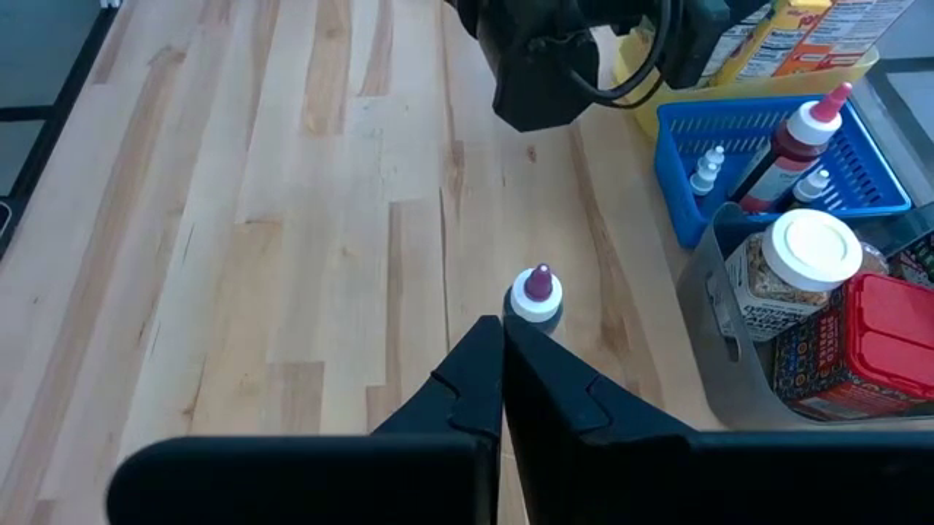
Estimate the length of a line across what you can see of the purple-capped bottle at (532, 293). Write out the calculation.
Real size ≈ 2.9 cm
Endpoints: (512, 285), (562, 305)
Size in the image = √((562 − 512)² + (305 − 285)²) = 54 px
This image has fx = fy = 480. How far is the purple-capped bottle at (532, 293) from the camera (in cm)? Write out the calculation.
Distance = focal length × real size / size in the image = 480 × 2.9 / 54 = 25.8 cm
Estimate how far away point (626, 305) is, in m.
0.36
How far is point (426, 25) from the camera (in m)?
0.52
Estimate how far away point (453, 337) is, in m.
0.35
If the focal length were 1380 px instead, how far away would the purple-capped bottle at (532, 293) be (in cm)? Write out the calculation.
Distance = focal length × real size / size in the image = 1380 × 2.9 / 54 = 74.1 cm
